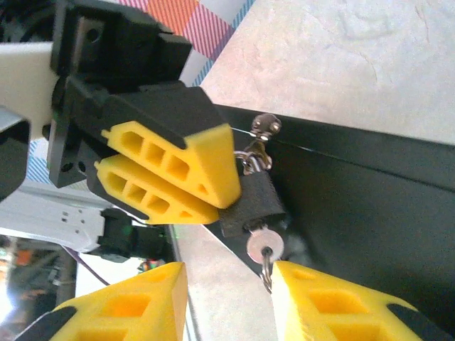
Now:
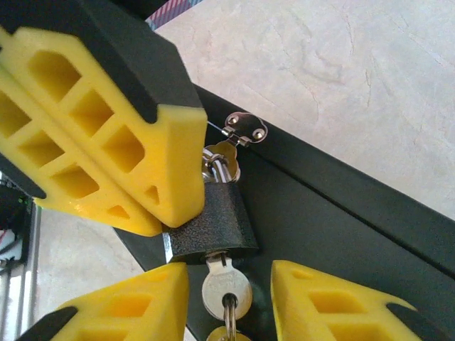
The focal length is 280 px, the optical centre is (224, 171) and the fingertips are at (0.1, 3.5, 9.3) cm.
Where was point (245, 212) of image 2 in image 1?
[274, 189]
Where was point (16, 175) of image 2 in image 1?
[132, 210]
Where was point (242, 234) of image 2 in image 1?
[271, 205]
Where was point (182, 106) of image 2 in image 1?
[203, 130]
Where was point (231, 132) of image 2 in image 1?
[257, 133]
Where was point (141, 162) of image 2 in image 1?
[189, 172]
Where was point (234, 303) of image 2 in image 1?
[269, 253]
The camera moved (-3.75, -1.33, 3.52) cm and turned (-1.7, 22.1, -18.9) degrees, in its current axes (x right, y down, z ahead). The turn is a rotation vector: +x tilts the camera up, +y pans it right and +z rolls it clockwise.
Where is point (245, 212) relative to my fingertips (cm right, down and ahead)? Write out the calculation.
In image 1: (274, 189)
Lens distortion: small
With the camera's turn undone = (274, 189) rotated by (1.7, -22.1, 18.9) degrees = (159, 178)
Disparity in x = 159 − 245 = -86 px
Pixels from centre = 159 − 224 = -65 px
Depth = (focal length × move right − pixels from centre × move ahead) ÷ disparity = (280 × (-3.75) − (-65) × 3.52) ÷ (-86) = (-1050 − (-228.8)) ÷ (-86) = -821.2 ÷ (-86) = 9.5 cm
Right of the camera = (x − centre x) × depth ÷ focal length = (245 − 224) × 9.5 ÷ 280 = 0.7 cm
Down from the camera = (y − centre y) × depth ÷ focal length = (212 − 171) × 9.5 ÷ 280 = 1.4 cm
Offset = (right, down, depth) − fingertips = (0.7, 1.4, 9.5) − (0.1, 3.5, 9.3) = (0.6, -2.1, 0.2) cm
Between the fingers? maybe
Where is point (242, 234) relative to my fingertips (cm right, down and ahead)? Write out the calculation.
In image 1: (271, 205)
Lens distortion: small
With the camera's turn undone = (271, 205) rotated by (1.7, -22.1, 18.9) degrees = (151, 193)
Disparity in x = 151 − 242 = -91 px
Pixels from centre = 151 − 224 = -73 px
Depth = (focal length × move right − pixels from centre × move ahead) ÷ disparity = (280 × (-3.75) − (-73) × 3.52) ÷ (-91) = (-1050 − (-256.96)) ÷ (-91) = -793.04 ÷ (-91) = 8.7 cm
Right of the camera = (x − centre x) × depth ÷ focal length = (242 − 224) × 8.7 ÷ 280 = 0.6 cm
Down from the camera = (y − centre y) × depth ÷ focal length = (234 − 171) × 8.7 ÷ 280 = 2.0 cm
Offset = (right, down, depth) − fingertips = (0.6, 2.0, 8.7) − (0.1, 3.5, 9.3) = (0.5, -1.5, -0.6) cm
Between the fingers? maybe
